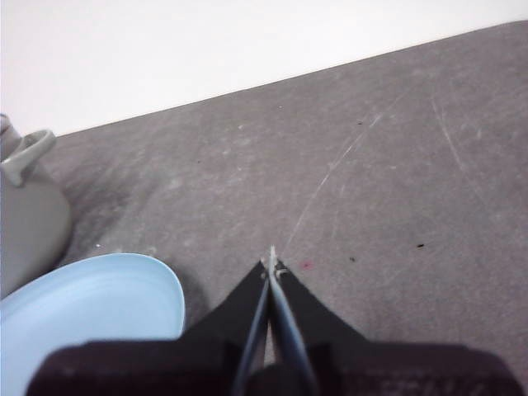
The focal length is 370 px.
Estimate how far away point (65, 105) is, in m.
0.778
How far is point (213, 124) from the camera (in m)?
0.635
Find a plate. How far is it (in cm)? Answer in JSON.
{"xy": [120, 296], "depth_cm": 32.0}
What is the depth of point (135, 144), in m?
0.645
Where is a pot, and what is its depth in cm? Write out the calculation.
Location: (35, 208)
Endpoints: (35, 132), (35, 277)
Apparent size = 277 - 132 = 145 px
True size ~ 14.4 cm
Distance = focal length * true size / apparent size = 370 * 14.4 / 145 = 36.7 cm
